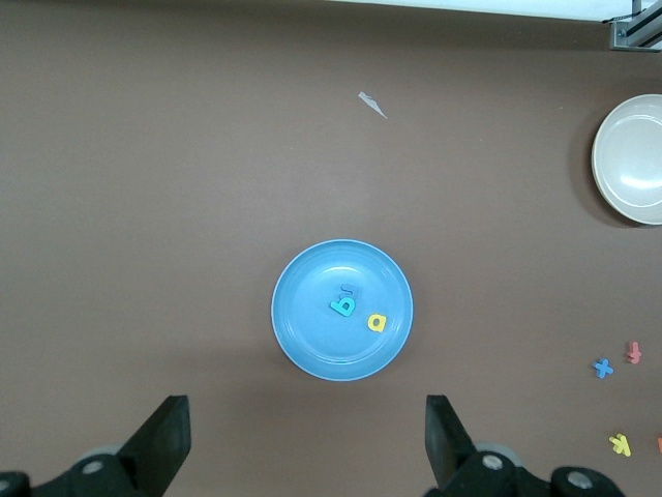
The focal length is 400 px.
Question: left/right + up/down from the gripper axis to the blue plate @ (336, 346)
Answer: 1.3 cm right, 10.7 cm down

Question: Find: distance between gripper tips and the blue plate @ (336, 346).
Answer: 41.8 cm

